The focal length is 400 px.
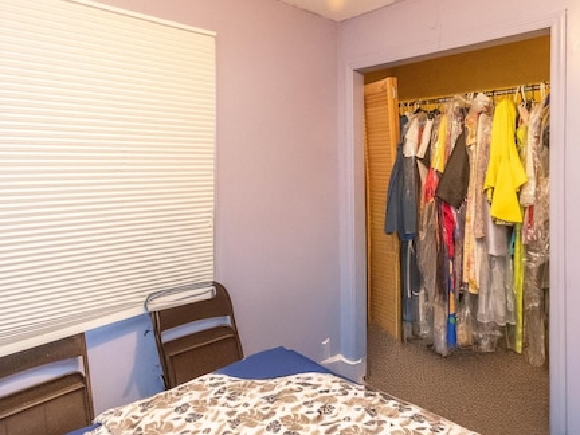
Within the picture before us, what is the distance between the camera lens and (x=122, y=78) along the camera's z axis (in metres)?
1.76

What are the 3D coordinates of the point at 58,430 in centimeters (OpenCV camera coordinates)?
(-83, 77, 158)

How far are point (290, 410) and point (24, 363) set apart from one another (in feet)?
3.30

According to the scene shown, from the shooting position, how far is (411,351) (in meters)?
3.07

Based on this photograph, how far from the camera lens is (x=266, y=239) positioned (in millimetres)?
2342

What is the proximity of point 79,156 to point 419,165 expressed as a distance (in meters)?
2.15

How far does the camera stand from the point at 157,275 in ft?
6.29

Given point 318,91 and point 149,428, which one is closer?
point 149,428

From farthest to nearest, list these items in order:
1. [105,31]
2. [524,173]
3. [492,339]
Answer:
1. [492,339]
2. [524,173]
3. [105,31]

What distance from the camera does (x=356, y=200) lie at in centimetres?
265

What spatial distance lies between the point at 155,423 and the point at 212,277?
0.90 metres

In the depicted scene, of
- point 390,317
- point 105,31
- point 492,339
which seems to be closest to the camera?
point 105,31

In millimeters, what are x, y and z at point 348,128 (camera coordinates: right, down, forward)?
(391, -582, 2616)

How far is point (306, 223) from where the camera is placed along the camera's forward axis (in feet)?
8.29

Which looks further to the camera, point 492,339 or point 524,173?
point 492,339

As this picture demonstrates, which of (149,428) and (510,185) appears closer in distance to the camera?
(149,428)

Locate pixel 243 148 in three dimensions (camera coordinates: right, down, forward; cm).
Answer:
(-24, -37, 222)

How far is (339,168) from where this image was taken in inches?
106

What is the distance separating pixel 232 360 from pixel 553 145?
1.81 metres

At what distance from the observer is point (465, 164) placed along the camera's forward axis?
99.9 inches

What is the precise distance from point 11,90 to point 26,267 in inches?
24.4

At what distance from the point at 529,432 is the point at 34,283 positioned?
2.43 metres

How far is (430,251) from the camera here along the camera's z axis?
283 centimetres
